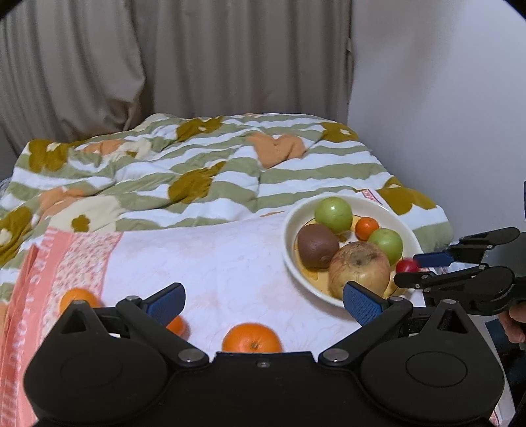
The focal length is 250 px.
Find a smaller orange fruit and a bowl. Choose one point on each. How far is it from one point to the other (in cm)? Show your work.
Smaller orange fruit: at (366, 224), depth ≈ 33.2 cm
Bowl: at (302, 214), depth ≈ 35.6 cm
Offset across the image ≈ 9.2 cm
Depth offset = 35.6 − 33.2 = 2.4 cm
Distance = √(offset across the image² + depth offset²) = √(9.2² + 2.4²) = 9.5 cm
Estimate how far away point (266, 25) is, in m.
0.945
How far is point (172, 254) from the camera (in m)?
0.333
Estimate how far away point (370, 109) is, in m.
1.045
